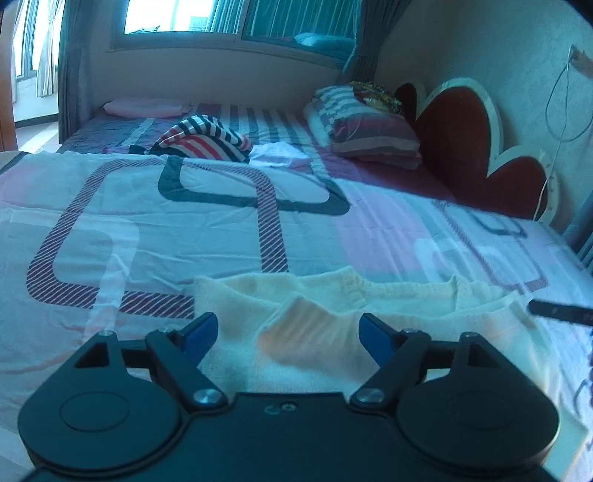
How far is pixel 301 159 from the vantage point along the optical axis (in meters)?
0.99

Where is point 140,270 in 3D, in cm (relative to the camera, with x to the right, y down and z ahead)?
(-12.9, 1.6, 21.2)

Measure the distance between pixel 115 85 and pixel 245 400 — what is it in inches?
77.91

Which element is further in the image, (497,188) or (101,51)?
(101,51)

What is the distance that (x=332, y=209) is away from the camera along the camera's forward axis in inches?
13.78

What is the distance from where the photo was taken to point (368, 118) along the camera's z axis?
45.98 inches

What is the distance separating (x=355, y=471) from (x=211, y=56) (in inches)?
73.45

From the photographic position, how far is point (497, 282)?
33.1cm

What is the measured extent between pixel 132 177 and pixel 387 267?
0.33 m

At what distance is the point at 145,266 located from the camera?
0.22 metres

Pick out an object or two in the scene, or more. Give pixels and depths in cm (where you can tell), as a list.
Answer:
- white cloth [280, 154]: 99.0 cm
- cream knitted garment [319, 297]
- red headboard [467, 137]: 109.7 cm
- striped garment [204, 139]: 72.7 cm

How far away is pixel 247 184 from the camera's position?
349mm

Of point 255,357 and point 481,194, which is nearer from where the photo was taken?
point 255,357

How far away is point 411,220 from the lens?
385 millimetres

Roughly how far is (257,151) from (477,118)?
1083 mm

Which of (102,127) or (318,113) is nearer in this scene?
(102,127)

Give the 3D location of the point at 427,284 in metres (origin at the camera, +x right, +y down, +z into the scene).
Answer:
(0.151, 0.037, 0.277)

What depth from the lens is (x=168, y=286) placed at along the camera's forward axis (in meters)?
0.21
